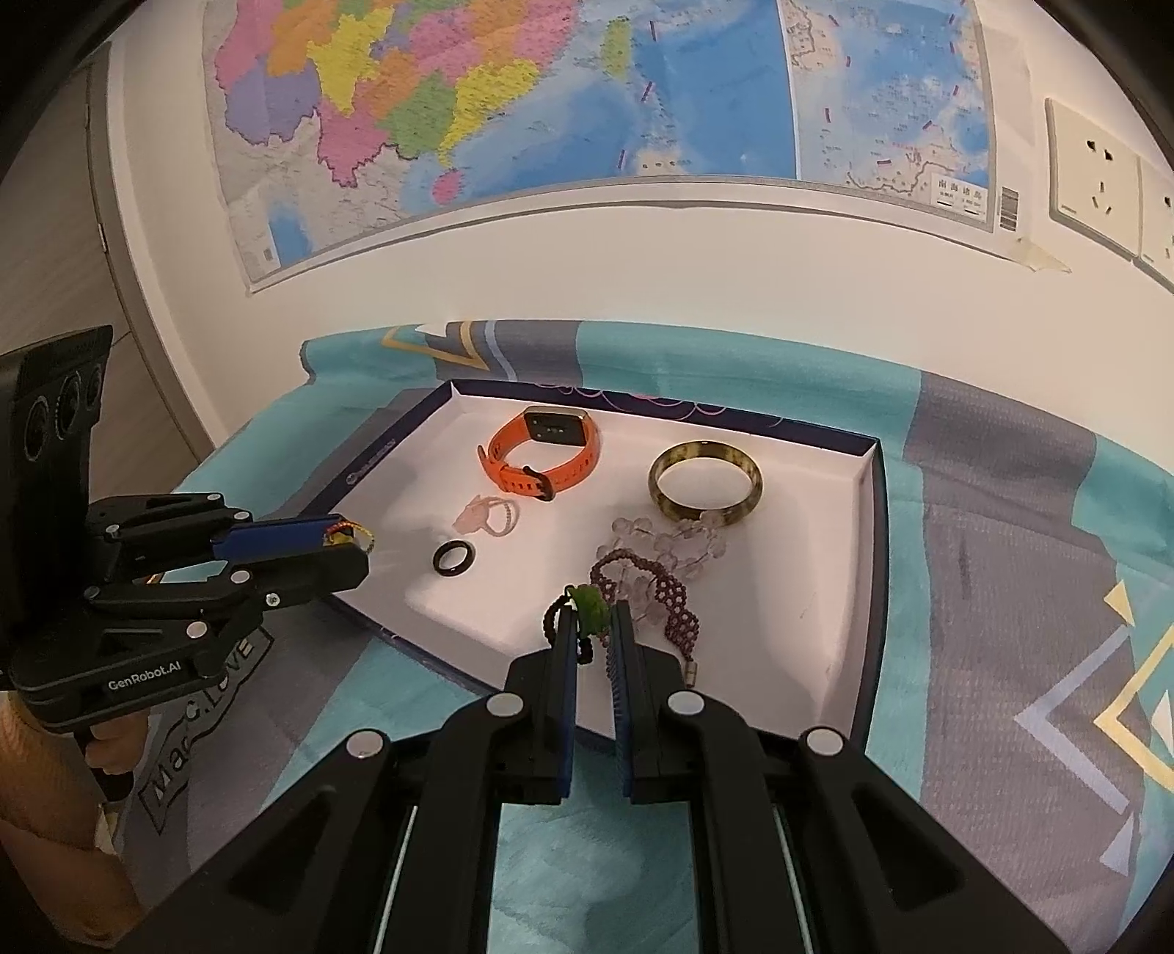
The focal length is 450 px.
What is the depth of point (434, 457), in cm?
30.2
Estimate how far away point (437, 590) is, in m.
0.217
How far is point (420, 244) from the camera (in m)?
0.354
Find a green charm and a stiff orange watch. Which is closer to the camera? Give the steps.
Green charm: pixel (593, 607), depth ≈ 12.0 cm
Stiff orange watch: pixel (548, 425), depth ≈ 28.0 cm
Comparison: 12.0 < 28.0
Closer: green charm
